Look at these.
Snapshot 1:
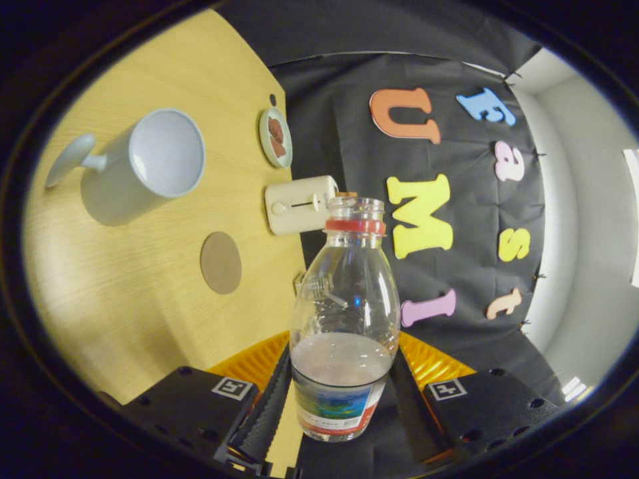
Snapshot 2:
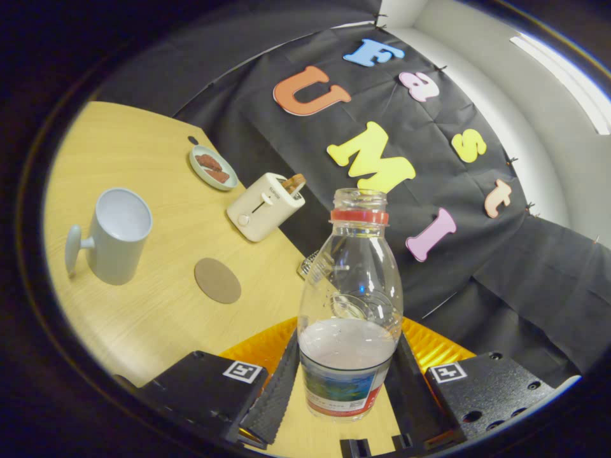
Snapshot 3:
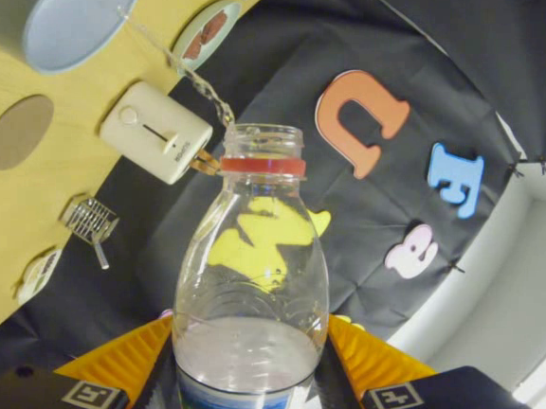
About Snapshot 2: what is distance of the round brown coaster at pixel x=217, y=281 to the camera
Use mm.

It's roughly 352 millimetres from the lens.

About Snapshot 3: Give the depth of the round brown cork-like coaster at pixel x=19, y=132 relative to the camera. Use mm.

Roughly 249 millimetres.

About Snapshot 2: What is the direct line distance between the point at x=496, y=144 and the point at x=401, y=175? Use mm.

Somewhere around 783 millimetres.

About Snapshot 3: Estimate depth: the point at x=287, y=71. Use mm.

Roughly 838 millimetres.

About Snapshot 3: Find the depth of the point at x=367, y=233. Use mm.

The depth is 1077 millimetres.

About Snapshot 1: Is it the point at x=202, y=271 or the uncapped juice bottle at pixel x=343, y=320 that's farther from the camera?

The more distant is the point at x=202, y=271.

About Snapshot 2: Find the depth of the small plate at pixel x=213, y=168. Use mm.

Estimated at 651 millimetres.

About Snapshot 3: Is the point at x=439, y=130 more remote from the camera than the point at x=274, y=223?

Yep.

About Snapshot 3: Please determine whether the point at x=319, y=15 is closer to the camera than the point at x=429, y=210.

Yep.

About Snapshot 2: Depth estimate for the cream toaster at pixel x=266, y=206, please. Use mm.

507 millimetres from the camera.

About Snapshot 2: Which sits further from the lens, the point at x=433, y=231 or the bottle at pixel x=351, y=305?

It's the point at x=433, y=231.

